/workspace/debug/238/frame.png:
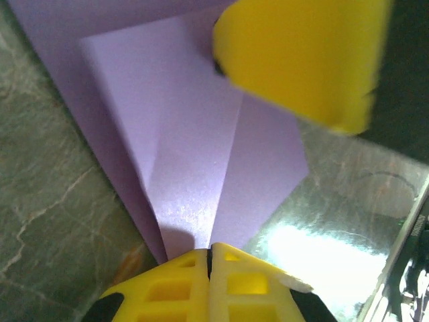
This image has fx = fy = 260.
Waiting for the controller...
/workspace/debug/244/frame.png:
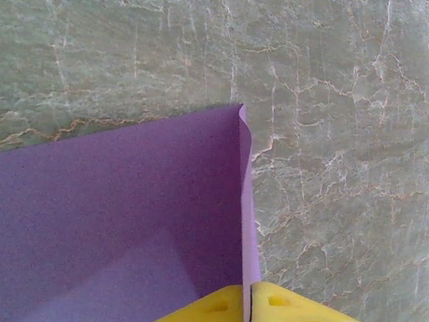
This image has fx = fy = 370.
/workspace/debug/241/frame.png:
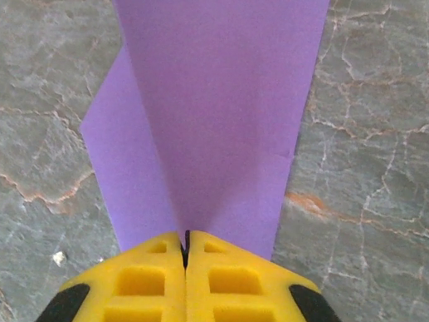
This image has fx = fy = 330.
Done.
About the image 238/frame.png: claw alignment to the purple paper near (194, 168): Left by 0.007 meters; up by 0.029 meters.
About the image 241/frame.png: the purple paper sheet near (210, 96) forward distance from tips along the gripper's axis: 0.062 meters.
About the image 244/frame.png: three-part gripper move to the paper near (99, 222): Left by 0.045 meters; up by 0.012 meters; forward by 0.018 meters.
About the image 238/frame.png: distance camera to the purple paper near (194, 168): 0.095 meters.
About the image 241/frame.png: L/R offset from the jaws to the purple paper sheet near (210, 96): Right by 0.009 meters.
